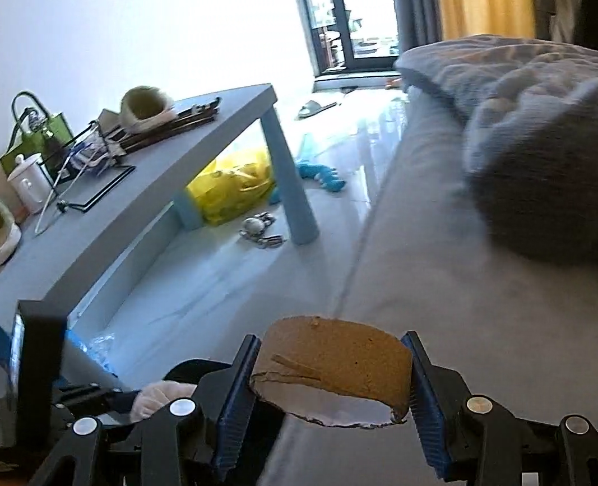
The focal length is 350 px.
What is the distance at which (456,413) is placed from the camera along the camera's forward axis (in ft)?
0.229

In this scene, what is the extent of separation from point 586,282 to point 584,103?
136 millimetres

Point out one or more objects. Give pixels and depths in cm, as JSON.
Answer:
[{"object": "brown cardboard tube", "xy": [337, 369], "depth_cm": 8.3}, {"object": "bed", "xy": [593, 331], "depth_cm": 16.7}, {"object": "low blue table", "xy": [107, 221], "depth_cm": 42.9}]

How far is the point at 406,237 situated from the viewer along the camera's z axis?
283 mm

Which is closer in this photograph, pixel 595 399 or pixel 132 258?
pixel 595 399

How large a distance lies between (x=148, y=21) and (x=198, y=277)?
92.5 cm

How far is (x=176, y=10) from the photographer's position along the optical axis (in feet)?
3.499

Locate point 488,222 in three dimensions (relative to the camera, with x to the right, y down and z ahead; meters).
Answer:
(0.145, -0.017, 0.237)

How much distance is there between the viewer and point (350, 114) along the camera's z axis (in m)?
1.652

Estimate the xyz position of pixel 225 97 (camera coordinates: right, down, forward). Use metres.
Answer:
(-0.179, -0.341, 0.748)

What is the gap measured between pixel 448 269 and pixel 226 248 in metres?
0.903

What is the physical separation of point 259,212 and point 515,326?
3.388 ft

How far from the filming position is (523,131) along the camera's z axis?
176 mm

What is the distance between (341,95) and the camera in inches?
76.28

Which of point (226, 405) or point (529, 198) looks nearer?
point (226, 405)

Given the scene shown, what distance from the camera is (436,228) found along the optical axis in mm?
278

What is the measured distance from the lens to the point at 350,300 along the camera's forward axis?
0.855 feet

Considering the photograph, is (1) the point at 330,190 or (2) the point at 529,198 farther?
(1) the point at 330,190
